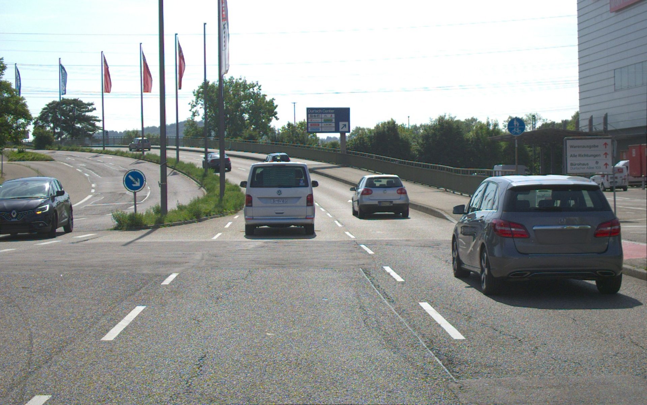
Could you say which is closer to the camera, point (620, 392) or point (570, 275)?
point (620, 392)

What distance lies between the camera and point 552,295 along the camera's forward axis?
1449 cm

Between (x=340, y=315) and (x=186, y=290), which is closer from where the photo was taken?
(x=340, y=315)

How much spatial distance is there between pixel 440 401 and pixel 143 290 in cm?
811

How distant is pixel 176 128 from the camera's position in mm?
37383

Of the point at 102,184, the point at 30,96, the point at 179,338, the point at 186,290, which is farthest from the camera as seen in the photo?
the point at 102,184

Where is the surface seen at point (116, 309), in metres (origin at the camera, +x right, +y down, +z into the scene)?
(-2.33, 1.25, 13.10)

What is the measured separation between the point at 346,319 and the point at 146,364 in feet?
11.1

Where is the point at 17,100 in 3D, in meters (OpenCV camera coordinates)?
(-17.55, -5.62, 66.76)

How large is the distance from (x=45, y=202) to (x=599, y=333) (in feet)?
72.5

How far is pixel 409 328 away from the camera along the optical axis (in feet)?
38.5

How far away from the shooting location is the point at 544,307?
43.2ft

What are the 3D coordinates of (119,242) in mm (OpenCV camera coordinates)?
(-4467, 974, 25516)

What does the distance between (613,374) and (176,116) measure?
2972cm

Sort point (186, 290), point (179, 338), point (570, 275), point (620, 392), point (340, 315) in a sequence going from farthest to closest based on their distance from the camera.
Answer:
point (186, 290) → point (570, 275) → point (340, 315) → point (179, 338) → point (620, 392)

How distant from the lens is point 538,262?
1380cm

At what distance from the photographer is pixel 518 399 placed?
778 centimetres

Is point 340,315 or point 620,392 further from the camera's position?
point 340,315

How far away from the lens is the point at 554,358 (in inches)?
377

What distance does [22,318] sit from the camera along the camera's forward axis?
12.4 m

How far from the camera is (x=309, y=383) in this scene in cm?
849

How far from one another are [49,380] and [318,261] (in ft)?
38.4

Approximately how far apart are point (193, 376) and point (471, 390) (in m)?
2.13
